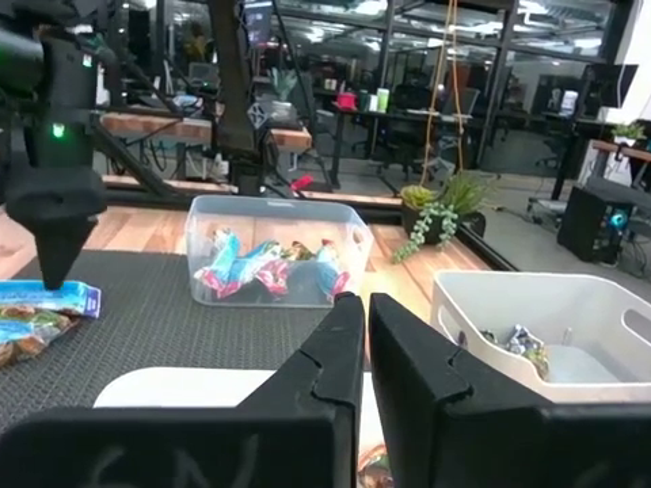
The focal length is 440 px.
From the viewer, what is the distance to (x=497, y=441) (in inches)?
1.70

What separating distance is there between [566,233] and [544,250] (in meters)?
0.233

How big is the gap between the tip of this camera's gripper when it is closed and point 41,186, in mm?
311

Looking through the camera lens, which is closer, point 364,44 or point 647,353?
point 647,353

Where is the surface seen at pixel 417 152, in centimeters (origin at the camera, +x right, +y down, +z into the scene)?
(85.0, -84.9, 408.3)

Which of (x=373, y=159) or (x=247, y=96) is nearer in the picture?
(x=247, y=96)

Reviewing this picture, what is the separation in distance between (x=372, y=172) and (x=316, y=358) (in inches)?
166.69

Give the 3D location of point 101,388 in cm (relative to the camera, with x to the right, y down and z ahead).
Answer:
(-16.9, 10.9, 33.2)

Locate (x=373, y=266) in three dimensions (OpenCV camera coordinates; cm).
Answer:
(6.6, 3.1, 60.8)

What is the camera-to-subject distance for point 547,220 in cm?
370.4

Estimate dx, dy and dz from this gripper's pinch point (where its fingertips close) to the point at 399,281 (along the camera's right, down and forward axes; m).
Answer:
(0.084, 0.030, 0.465)

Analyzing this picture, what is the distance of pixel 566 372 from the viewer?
0.412m

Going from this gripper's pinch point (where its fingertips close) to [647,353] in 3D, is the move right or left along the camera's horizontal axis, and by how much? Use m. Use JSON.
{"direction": "right", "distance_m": 0.273}

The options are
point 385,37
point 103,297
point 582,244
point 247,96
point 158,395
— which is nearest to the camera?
point 158,395

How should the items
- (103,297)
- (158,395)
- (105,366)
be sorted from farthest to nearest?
(103,297)
(105,366)
(158,395)

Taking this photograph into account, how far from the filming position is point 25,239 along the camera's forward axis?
558mm

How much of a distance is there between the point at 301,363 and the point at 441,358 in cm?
2.2

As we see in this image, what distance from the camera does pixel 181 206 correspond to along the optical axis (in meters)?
0.739

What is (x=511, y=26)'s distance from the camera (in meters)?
3.937

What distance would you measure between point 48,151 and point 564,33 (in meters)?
4.707

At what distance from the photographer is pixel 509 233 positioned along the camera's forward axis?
3373 mm

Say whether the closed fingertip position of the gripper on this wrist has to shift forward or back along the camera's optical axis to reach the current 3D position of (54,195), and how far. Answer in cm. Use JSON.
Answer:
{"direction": "forward", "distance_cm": 21.0}

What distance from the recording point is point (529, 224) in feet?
12.109

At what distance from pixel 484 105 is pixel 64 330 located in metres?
4.345

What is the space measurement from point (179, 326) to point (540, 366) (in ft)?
1.092

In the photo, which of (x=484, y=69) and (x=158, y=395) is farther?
(x=484, y=69)

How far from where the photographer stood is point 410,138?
405.4 centimetres
